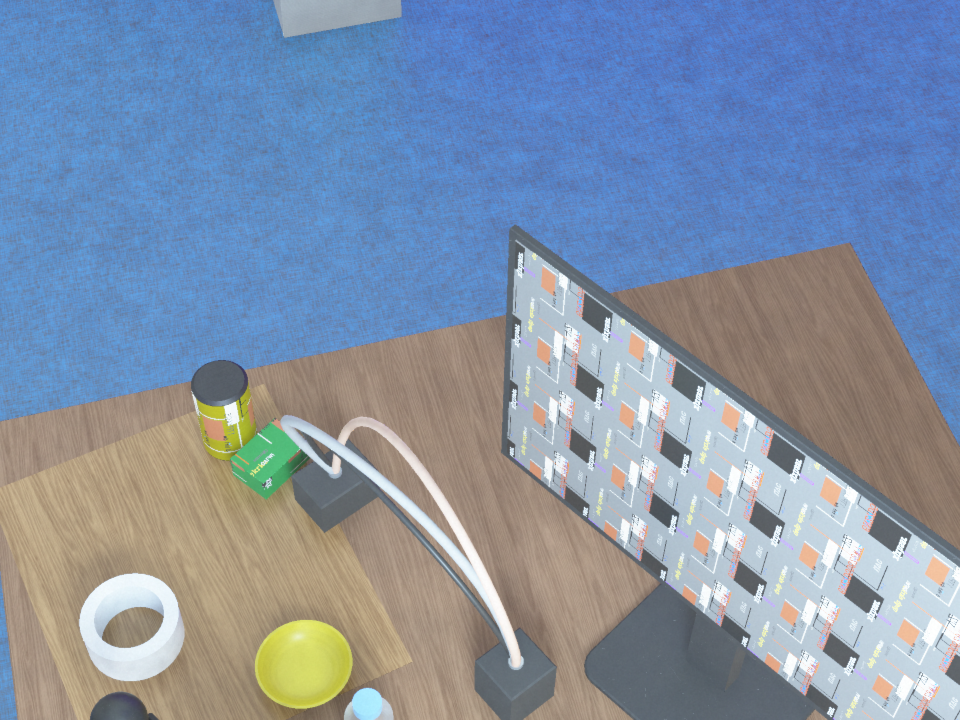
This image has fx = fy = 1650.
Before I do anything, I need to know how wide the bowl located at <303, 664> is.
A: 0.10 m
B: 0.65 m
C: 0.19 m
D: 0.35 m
A
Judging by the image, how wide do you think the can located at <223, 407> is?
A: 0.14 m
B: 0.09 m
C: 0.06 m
C
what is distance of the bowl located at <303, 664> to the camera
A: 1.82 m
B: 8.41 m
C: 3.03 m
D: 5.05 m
A
